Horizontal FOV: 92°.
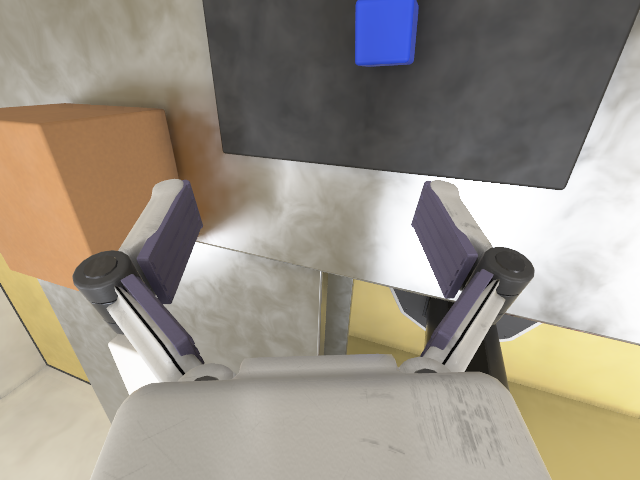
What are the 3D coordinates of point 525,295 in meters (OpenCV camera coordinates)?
(0.275, 0.074, 0.410)

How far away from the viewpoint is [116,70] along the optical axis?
472 mm

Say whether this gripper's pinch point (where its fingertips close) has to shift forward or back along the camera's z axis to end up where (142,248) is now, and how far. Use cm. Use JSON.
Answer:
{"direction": "back", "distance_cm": 4.0}

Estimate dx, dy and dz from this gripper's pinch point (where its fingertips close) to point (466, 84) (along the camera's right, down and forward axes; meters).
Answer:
(0.150, -0.138, 0.169)

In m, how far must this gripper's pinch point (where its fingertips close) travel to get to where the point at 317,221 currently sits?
0.34

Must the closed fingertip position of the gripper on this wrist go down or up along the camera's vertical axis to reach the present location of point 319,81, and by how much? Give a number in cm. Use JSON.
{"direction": "up", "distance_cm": 16.4}

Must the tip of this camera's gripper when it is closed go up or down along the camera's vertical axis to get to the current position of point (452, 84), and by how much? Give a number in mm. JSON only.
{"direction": "up", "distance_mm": 140}

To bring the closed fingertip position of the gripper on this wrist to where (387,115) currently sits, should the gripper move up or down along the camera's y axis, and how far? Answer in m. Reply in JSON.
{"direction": "up", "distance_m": 0.122}

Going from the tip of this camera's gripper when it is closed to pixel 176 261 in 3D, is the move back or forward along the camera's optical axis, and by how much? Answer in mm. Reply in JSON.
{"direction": "back", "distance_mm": 25}

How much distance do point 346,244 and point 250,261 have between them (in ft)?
0.69

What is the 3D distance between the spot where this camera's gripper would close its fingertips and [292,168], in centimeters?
32.3

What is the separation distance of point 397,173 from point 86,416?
419.2 cm

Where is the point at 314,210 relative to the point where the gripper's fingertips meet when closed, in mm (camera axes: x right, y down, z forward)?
(-4, -28, 327)

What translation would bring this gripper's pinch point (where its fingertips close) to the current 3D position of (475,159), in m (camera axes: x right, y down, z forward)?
(0.173, -0.070, 0.196)

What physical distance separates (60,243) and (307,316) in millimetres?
401

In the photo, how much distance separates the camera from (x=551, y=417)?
1353mm

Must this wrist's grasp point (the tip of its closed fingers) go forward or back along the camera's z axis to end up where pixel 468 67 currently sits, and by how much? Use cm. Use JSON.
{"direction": "forward", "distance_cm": 16.2}

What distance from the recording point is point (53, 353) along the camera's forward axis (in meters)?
3.43

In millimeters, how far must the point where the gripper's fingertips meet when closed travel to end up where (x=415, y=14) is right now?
244

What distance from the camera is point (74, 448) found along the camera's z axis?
9.501 ft
